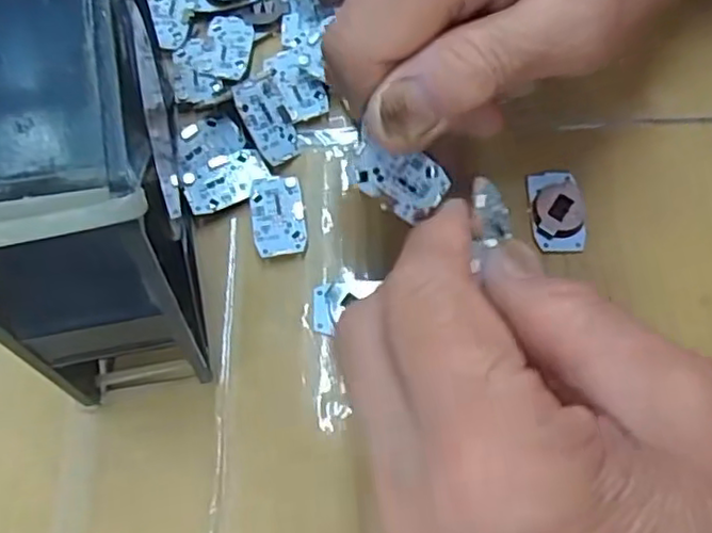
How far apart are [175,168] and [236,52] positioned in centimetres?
5.5

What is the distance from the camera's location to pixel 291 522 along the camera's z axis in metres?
0.20

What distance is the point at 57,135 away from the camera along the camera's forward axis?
0.13 metres

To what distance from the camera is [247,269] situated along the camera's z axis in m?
0.24

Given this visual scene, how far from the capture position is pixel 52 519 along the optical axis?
0.21 metres

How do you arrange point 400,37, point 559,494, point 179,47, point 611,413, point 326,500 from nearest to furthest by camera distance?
point 559,494 < point 611,413 < point 400,37 < point 326,500 < point 179,47

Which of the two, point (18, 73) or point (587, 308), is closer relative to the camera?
point (18, 73)

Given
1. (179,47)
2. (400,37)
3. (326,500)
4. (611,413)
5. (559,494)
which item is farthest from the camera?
(179,47)

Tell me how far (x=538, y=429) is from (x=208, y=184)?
6.17 inches

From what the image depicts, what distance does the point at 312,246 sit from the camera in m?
0.24

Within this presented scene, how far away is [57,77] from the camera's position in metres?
0.13

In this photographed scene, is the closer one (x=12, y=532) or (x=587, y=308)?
(x=587, y=308)

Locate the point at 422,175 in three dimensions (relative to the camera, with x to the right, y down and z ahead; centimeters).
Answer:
(1.9, -2.6, 19.4)

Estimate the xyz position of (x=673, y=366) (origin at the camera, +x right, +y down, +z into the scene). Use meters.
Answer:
(0.065, 0.020, 0.141)

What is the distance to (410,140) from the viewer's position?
17.9 cm

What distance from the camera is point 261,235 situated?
0.23 meters

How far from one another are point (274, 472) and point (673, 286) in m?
0.14

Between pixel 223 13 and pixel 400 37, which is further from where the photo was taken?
pixel 223 13

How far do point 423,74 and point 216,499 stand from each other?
0.14 m

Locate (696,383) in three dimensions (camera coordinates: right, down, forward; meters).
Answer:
(0.068, 0.023, 0.137)

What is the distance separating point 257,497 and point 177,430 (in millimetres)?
34

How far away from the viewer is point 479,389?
0.13m

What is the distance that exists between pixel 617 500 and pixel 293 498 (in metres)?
0.11
